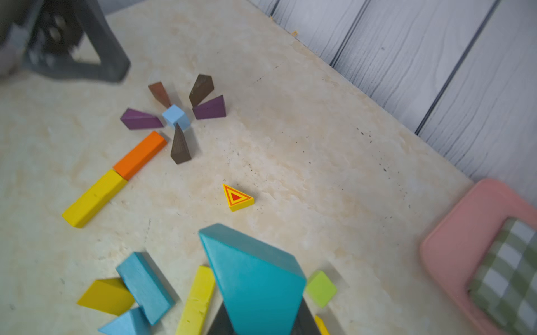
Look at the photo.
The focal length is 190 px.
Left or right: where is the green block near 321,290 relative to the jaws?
right
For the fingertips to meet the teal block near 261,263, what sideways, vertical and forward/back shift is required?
0.1 cm to the left, 3.5 cm up and 1.8 cm back
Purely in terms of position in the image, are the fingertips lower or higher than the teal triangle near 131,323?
higher
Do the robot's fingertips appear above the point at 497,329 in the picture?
yes
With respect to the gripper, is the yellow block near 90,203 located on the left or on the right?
left
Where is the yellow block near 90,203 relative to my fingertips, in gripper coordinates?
27.0 cm to the left, 7.3 cm down and 17.7 cm forward
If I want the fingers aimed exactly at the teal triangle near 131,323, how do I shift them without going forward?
15.9 cm to the left and 15.5 cm down
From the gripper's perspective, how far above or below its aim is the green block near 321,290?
13.6 cm down
